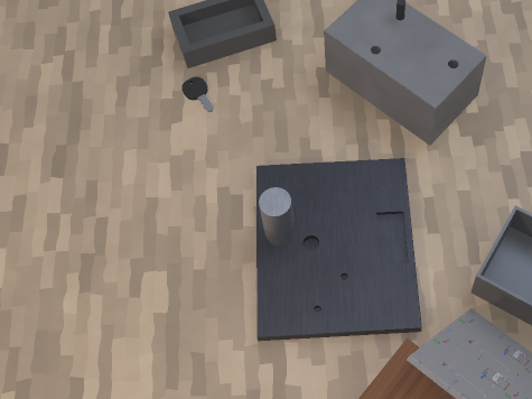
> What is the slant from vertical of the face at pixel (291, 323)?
90°.
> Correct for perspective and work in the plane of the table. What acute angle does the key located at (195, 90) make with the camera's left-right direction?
58°.
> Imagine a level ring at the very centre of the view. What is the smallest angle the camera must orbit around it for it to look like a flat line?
63°.
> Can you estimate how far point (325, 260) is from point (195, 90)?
22.3 cm.
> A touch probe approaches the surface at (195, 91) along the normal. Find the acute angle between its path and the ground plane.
89°.
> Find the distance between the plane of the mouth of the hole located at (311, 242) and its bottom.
0.7 cm.
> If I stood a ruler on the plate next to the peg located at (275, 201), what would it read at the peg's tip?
5.9 cm.
